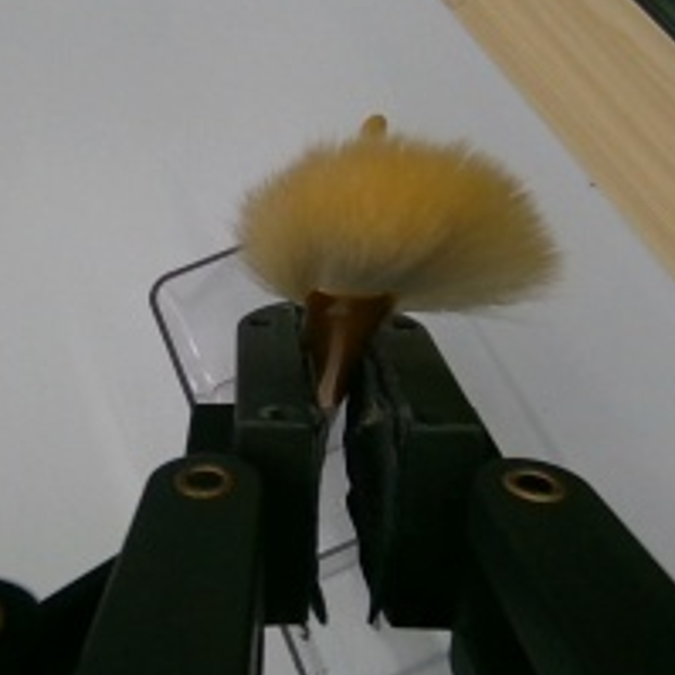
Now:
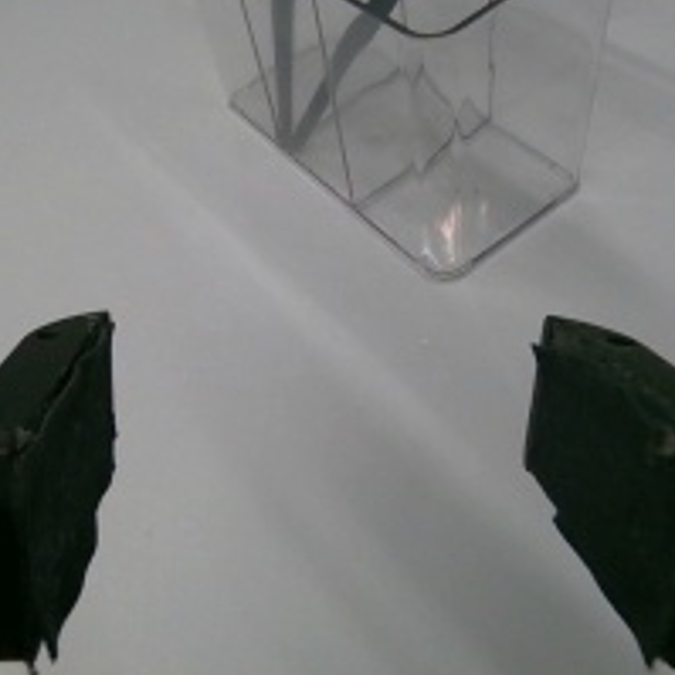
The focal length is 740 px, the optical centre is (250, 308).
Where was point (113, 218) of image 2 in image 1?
[64, 496]
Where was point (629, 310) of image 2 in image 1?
out of view
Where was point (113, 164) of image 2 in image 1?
[78, 423]
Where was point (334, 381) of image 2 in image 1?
out of view
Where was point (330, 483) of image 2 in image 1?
out of view
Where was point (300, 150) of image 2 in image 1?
hidden
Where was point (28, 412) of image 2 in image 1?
on the gripper
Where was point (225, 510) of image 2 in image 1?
out of view
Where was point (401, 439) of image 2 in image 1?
out of view
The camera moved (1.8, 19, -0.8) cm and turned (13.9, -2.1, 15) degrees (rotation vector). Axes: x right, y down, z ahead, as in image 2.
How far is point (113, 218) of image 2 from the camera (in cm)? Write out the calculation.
In image 1: (64, 496)
Lens distortion: small
With the camera's turn undone = (64, 496) rotated by (-13.9, 2.1, -15) degrees = (159, 744)
Disparity in y = 744 - 218 = 526 px
Pixels from centre = 744 - 308 = 436 px
Depth = (focal length * move down - pixels from centre * move ahead) / disparity = (740 * 19 - 436 * (-0.8)) / 526 = (14060 - (-348.8)) / 526 = 14408.8 / 526 = 27.4 cm
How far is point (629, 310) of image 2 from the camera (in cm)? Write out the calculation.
In image 1: out of view, so can't triangulate
Depth by eye: about 20.4 cm
